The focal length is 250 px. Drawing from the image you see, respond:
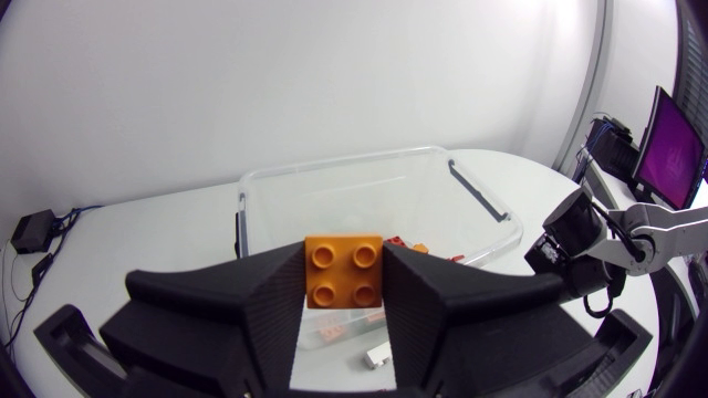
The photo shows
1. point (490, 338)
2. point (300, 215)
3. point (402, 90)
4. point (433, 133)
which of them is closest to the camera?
point (490, 338)

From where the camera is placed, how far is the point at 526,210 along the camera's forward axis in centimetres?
50.0

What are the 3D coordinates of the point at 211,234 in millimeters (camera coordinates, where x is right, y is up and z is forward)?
(-246, -102, 415)

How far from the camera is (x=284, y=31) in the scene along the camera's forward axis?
0.403 m

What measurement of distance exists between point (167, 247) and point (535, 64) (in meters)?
1.203

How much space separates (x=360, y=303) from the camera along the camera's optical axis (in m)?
0.092

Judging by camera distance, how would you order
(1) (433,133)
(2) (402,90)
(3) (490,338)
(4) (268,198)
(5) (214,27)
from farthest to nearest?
(1) (433,133), (2) (402,90), (5) (214,27), (4) (268,198), (3) (490,338)

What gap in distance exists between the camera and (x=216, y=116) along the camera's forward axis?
1.488 feet

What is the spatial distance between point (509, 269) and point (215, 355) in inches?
19.39

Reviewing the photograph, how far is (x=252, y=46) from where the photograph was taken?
1.315 ft

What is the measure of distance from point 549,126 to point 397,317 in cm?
130.8

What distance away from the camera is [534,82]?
690 mm

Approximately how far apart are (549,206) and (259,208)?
0.702 meters

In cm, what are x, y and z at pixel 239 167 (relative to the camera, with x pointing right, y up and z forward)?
(-23.9, 3.0, 54.1)

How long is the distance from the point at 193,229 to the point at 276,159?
0.801ft

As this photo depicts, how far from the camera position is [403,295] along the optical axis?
0.225 ft

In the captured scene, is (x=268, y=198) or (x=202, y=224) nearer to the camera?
(x=268, y=198)

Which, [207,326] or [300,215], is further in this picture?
[300,215]

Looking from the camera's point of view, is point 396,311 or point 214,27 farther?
point 214,27

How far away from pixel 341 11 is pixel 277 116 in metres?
0.255

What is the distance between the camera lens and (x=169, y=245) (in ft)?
1.245

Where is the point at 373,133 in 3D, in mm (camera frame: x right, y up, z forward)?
(74, 117, 610)

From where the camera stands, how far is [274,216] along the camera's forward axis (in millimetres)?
305
